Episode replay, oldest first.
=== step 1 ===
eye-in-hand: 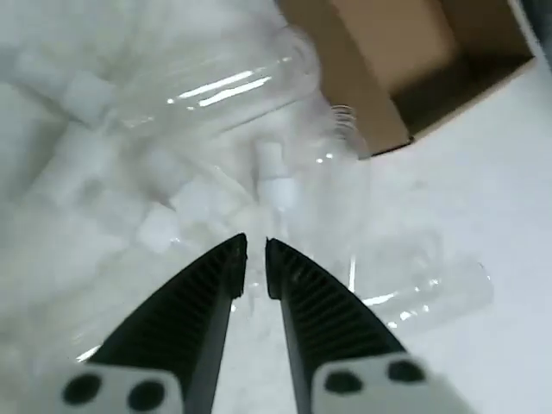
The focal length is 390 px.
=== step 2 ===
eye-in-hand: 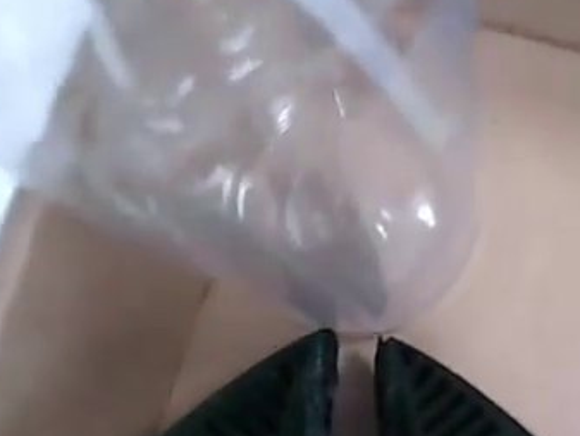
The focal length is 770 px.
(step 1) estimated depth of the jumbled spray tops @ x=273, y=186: 234 millimeters
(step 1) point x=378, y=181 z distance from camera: 272 millimeters
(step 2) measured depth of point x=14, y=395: 98 millimeters
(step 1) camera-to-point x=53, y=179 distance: 186 millimeters
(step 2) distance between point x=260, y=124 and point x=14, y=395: 74 millimeters
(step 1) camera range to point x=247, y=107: 244 millimeters
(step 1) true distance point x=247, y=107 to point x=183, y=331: 178 millimeters
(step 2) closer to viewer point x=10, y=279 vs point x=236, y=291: point x=10, y=279
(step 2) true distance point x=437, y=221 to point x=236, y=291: 40 millimeters
